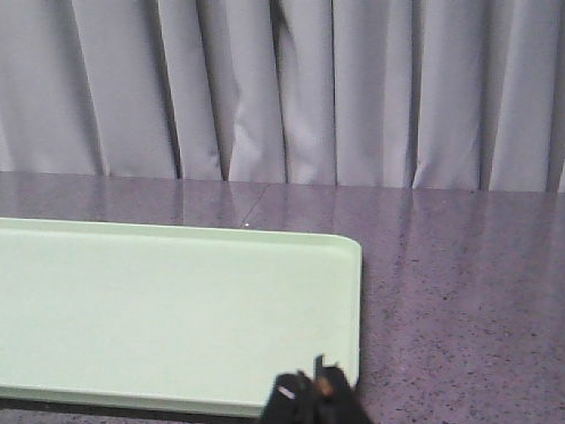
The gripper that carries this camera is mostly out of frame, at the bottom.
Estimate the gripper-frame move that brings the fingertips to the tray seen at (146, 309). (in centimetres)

11.1 centimeters to the left; 9.6 centimeters down; 25.1 centimeters forward.

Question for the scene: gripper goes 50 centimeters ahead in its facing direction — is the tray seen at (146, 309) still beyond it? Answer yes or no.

No.

